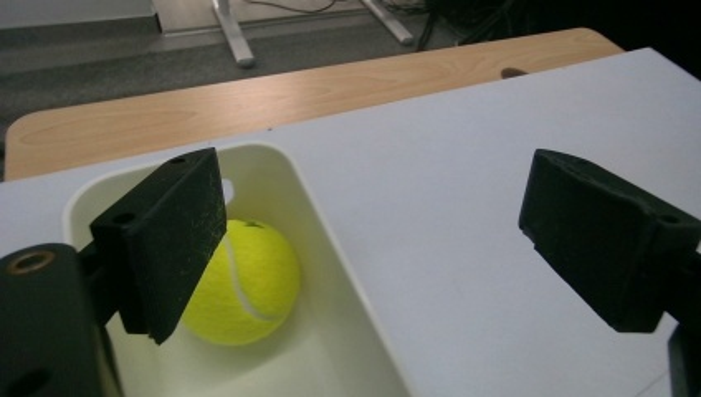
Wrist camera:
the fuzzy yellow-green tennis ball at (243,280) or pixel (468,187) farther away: Pixel (468,187)
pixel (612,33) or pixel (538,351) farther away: Pixel (612,33)
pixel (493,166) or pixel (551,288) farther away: Pixel (493,166)
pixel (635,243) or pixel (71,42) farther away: Pixel (71,42)
